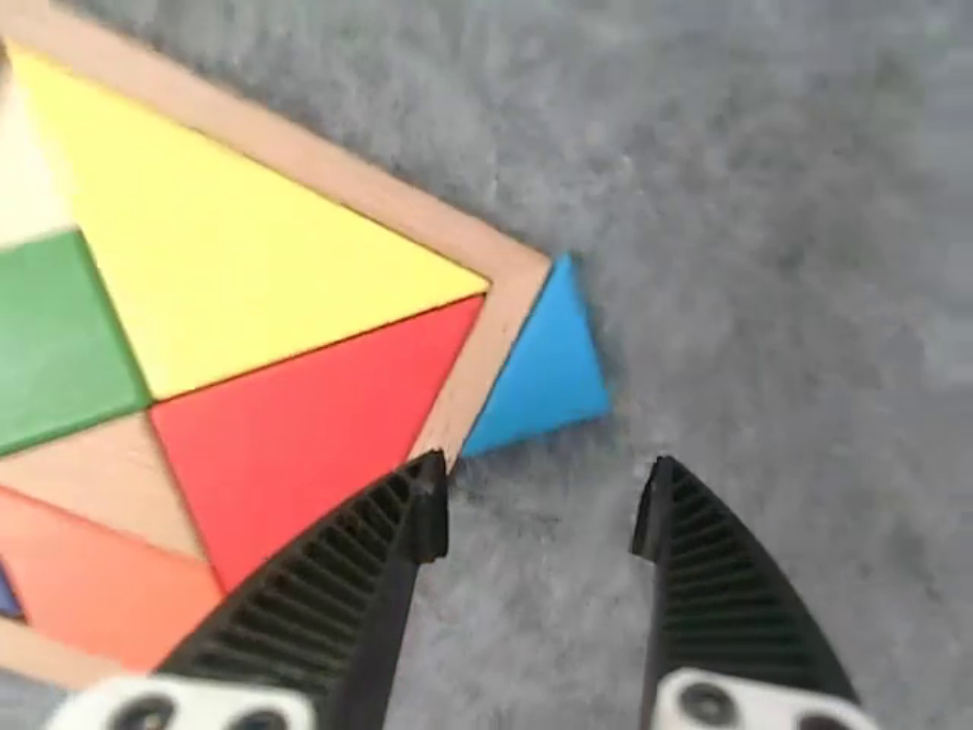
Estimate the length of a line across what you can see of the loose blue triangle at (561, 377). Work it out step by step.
True size: about 2.5 cm
Edges: (511, 352), (608, 400)
Size in pixels = sqrt((608 - 511)^2 + (400 - 352)^2) = 108 px
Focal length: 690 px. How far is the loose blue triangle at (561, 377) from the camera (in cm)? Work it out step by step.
Depth = focal length * true size / size in pixels = 690 * 2.5 / 108 = 16.0 cm
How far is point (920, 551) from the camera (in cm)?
17.9
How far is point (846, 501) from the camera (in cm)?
17.4
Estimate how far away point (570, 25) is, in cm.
14.8
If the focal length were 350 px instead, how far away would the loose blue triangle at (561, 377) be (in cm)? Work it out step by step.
Depth = focal length * true size / size in pixels = 350 * 2.5 / 108 = 8.1 cm
